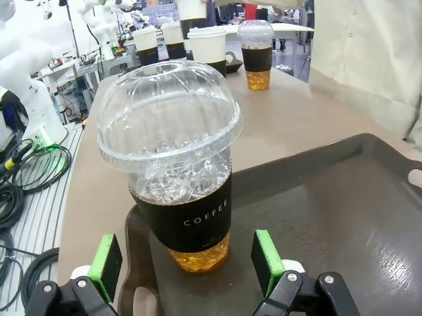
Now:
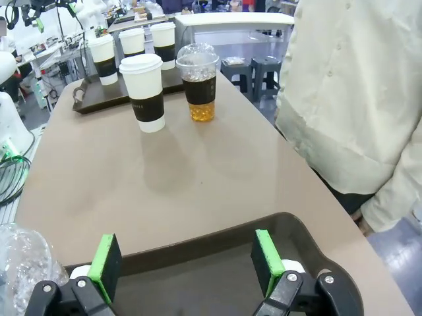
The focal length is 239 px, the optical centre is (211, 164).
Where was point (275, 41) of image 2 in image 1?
[280, 55]
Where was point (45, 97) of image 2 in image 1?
[62, 113]
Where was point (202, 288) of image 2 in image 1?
[320, 197]
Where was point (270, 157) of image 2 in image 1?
[330, 109]
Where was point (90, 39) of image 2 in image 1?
[106, 54]
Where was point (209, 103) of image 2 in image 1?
[267, 71]
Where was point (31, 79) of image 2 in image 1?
hidden
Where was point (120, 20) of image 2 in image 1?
hidden
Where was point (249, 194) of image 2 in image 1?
[326, 131]
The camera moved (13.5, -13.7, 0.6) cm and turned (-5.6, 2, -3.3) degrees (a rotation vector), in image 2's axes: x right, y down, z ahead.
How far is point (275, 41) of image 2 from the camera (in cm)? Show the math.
Match in image 1: (280, 55)
Lens distortion: too large to triangulate
Depth ≈ 429.9 cm
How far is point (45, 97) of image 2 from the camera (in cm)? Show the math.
Match in image 1: (62, 113)
Lens distortion: too large to triangulate
Depth ≈ 206.6 cm
